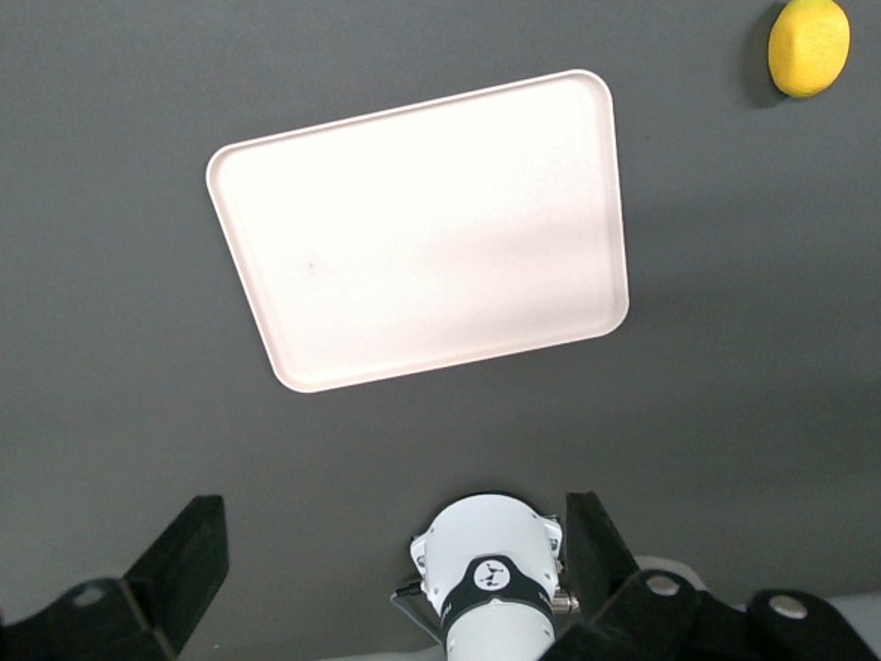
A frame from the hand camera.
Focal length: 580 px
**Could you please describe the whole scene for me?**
A pale, rounded rectangular tray with nothing on it lies on a plain grey surface, with a yellow lemon-like object near the top right corner. Black gripper fingers show at the lower left and lower right, and a white robotic part with a black band and a round logo is at the bottom.

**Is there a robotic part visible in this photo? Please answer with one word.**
Yes

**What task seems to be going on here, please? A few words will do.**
Possibly placing the yellow fruit on the tray

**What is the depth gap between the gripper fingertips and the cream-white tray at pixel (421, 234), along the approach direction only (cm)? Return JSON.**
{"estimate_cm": 41.8}

